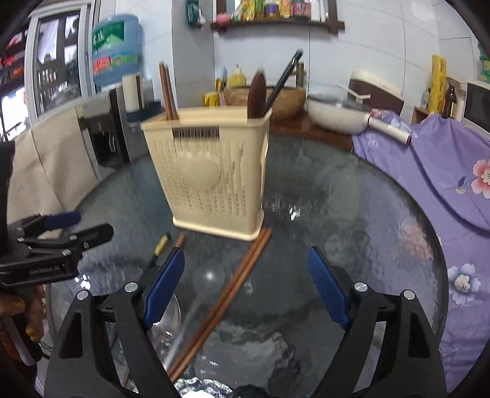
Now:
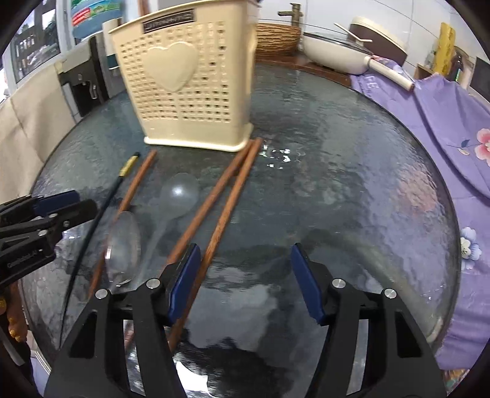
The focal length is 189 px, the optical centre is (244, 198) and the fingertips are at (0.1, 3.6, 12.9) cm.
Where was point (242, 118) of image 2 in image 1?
[256, 211]
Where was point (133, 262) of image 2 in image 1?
[175, 326]
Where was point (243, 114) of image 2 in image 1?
[257, 208]
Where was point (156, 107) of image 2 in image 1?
[185, 197]
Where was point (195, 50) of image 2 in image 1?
[219, 161]
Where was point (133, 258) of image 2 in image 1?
[175, 324]
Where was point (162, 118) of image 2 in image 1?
[190, 207]
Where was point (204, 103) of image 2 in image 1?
[226, 201]
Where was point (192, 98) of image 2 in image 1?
[216, 196]
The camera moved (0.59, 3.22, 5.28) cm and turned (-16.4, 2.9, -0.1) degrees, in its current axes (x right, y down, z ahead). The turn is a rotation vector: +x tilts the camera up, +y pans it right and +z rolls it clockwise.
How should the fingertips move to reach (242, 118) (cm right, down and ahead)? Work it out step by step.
Match in image 1: (256, 211)
Lens distortion: too large to triangulate
Depth ≈ 17.9 cm
Right of the camera ≈ -0.3 cm
Down from the camera ≈ -8.1 cm
From the fingertips = (right, down, depth) − fingertips = (-0.3, -8.1, 17.9) − (0.1, 3.6, 12.9) = (-0.4, -11.7, 5.0) cm
Between the fingers? no
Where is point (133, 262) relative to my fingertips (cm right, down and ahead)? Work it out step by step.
Match in image 1: (175, 326)
Lens distortion: noticeable, but triangulation still works here
Without the rotation = (175, 326) rotated by (16.4, -2.9, 0.1) degrees = (174, 260)
Parallax in x = 174 − 133 = 41 px
Pixels from centre = 174 − 244 = -70 px
Depth = (focal length × move right − pixels from centre × move ahead) ÷ parallax = (189 × 0.59 − (-70) × 5.28) ÷ 41 = (111.51 − (-369.6)) ÷ 41 = 481.11 ÷ 41 = 11.7 cm
Right of the camera ≈ -8.2 cm
Down from the camera ≈ 4.9 cm
From the fingertips = (right, down, depth) − fingertips = (-8.2, 4.9, 11.7) − (0.1, 3.6, 12.9) = (-8.3, 1.3, -1.2) cm
Between the fingers? no
